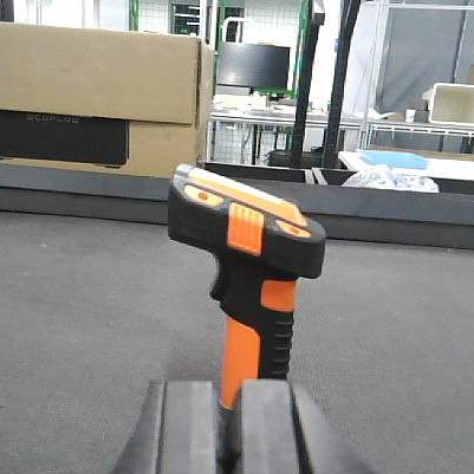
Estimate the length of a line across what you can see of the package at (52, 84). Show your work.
Physical size ~ 21.3 cm
Edge pixels: (45, 165), (57, 28)
Size in the image = sqrt((57 - 45)**2 + (165 - 28)**2) = 138 px
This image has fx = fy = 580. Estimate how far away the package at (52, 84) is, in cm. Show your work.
Depth = focal length * physical size / size in the image = 580 * 21.3 / 138 = 89.5 cm
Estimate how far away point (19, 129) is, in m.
0.946
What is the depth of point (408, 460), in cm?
39.0
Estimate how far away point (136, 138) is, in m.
0.947
